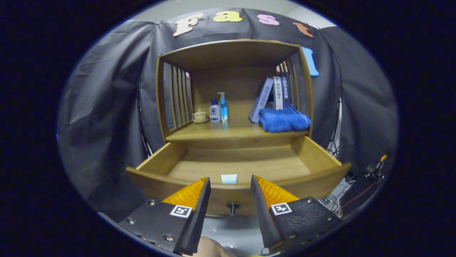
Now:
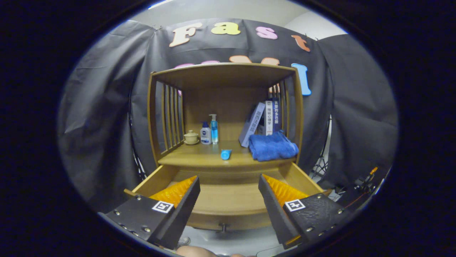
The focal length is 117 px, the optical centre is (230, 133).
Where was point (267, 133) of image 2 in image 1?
[277, 108]
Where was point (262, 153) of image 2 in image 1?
[274, 123]
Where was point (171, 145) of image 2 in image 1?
[179, 124]
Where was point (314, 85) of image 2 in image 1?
[321, 67]
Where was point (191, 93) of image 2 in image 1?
[199, 75]
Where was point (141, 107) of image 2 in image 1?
[149, 92]
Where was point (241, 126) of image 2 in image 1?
[250, 103]
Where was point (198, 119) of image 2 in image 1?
[206, 99]
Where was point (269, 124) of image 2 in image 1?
[278, 99]
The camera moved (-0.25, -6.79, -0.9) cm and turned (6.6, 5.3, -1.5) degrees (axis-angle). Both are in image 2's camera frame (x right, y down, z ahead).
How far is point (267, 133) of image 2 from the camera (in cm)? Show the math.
Same point in image 1: (277, 108)
Lens distortion: too large to triangulate
Depth: about 55.4 cm
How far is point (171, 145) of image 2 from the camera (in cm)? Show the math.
Same point in image 1: (179, 124)
Lens distortion: too large to triangulate
Depth: about 52.4 cm
